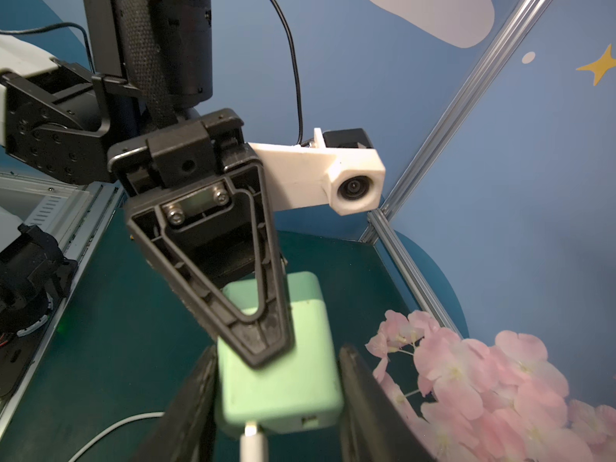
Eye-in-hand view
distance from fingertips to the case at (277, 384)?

1.3 cm

